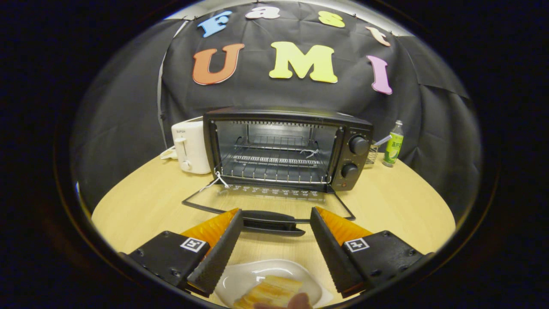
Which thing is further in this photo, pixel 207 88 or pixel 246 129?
pixel 207 88

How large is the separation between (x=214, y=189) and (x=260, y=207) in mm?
125

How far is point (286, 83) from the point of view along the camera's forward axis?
58.7cm

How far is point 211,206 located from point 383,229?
1.188ft

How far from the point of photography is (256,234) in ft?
0.679

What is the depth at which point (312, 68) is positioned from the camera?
543mm

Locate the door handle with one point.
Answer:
(270,222)

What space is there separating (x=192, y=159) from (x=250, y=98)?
1.533ft

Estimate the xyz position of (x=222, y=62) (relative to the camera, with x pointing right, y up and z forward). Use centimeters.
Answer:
(-30.0, 60.4, 53.2)

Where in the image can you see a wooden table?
(141,205)

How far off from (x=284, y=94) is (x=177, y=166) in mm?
582

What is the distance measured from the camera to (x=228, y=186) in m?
0.311

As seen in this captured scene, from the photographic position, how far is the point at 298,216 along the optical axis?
242 mm

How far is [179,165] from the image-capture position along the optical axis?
15.48 inches

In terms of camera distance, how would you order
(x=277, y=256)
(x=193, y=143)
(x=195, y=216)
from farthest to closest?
1. (x=193, y=143)
2. (x=195, y=216)
3. (x=277, y=256)

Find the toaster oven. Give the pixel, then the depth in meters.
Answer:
(287,148), 0.447 meters

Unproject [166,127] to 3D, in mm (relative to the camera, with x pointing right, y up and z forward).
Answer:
(-744, 253, 693)

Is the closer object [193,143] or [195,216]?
[195,216]

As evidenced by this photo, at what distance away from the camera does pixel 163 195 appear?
26.0 cm

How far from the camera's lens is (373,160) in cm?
40.4

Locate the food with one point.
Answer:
[270,292]
